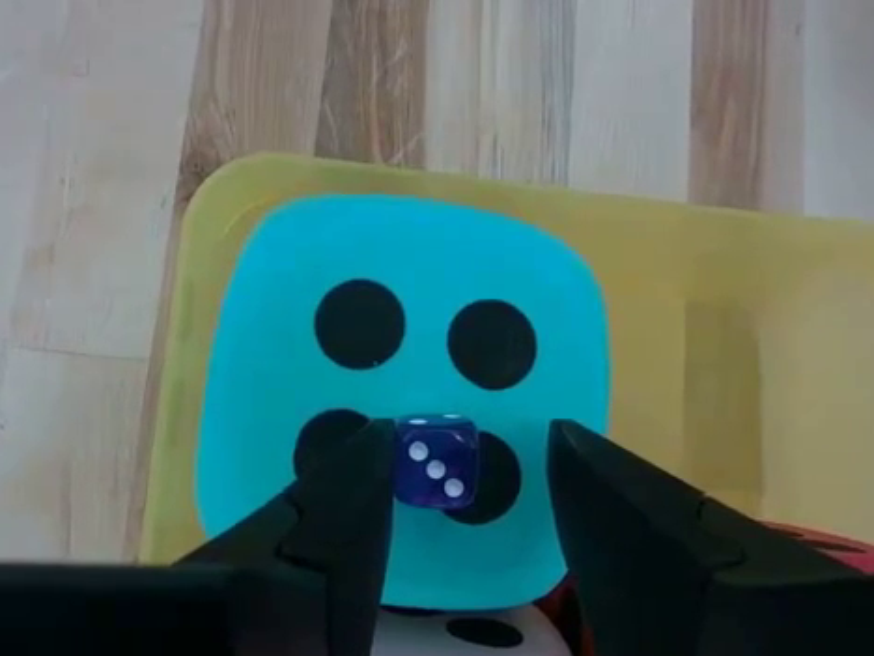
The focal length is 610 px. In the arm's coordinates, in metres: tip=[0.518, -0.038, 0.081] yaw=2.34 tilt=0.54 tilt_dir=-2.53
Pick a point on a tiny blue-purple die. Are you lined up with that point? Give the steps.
Tiny blue-purple die: pixel (437, 460)
Going straight down, the gripper lands at: (476, 441)
Offset right in the image ≈ -0.008 m
Offset up in the image ≈ -0.004 m
Image right, in the arm's axes = (cos(yaw), sin(yaw)) = (cos(2.34), sin(2.34)) = (-0.696, 0.718)
Image up, in the arm's axes = (-sin(yaw), cos(yaw)) = (-0.718, -0.696)
Move = offset right × image right + offset up × image up = -0.008 × (-0.696, 0.718) + (-0.004) × (-0.718, -0.696) = (0.008, -0.003) m
Goal = tip + move = (0.518, -0.038) + (0.008, -0.003) = (0.526, -0.041) m
Distance to move = √(0.008² + (-0.003)²) = 0.009 m
Lined up (within 0.02 m)? 0.009 < 0.02, so yes
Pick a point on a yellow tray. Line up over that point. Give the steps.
Yellow tray: pixel (794, 326)
Going straight down, the gripper lands at: (476, 441)
Offset right in the image ≈ 0.129 m
Offset up in the image ≈ 0.040 m
Image right, in the arm's axes = (cos(yaw), sin(yaw)) = (cos(2.34), sin(2.34)) = (-0.696, 0.718)
Image up, in the arm's axes = (-sin(yaw), cos(yaw)) = (-0.718, -0.696)
Move = offset right × image right + offset up × image up = 0.129 × (-0.696, 0.718) + 0.040 × (-0.718, -0.696) = (-0.119, 0.065) m
Goal = tip + move = (0.518, -0.038) + (-0.119, 0.065) = (0.399, 0.027) m
Distance to move = √((-0.119)² + 0.065²) = 0.136 m
Lined up to begin with (within 0.02 m)? 0.136 ≥ 0.02, so no
